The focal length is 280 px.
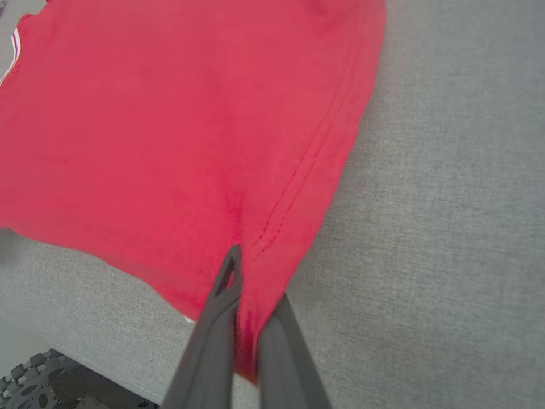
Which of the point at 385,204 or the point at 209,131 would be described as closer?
the point at 385,204

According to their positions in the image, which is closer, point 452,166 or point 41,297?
point 452,166

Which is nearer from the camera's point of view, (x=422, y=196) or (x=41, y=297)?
(x=422, y=196)

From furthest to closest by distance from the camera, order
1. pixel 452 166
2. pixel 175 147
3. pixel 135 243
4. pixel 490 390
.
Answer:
pixel 175 147, pixel 135 243, pixel 452 166, pixel 490 390

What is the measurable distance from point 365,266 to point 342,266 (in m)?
0.011

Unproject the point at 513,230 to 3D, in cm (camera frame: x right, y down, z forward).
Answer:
(10.8, 1.2, 13.3)

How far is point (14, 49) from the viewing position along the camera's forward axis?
12.47 inches

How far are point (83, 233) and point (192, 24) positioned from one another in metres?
0.183

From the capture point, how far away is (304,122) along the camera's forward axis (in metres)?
0.167

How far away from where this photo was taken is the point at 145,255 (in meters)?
0.168

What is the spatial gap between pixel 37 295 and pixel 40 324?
24 mm

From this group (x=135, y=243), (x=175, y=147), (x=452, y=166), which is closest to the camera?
(x=452, y=166)

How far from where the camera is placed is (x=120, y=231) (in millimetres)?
180

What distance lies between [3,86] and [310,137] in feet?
1.224

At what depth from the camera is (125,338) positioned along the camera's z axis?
0.172 meters

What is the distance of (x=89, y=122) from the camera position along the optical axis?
0.225 m

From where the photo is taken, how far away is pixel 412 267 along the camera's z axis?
0.457 feet

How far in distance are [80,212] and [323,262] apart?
17.5cm

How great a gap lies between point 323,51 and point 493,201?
4.99 inches

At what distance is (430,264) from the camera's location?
0.138 meters

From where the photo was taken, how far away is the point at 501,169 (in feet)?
0.469

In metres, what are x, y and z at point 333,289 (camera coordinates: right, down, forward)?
(0.031, 0.044, 0.145)

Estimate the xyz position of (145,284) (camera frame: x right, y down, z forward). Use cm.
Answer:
(-8.5, 5.3, 17.7)
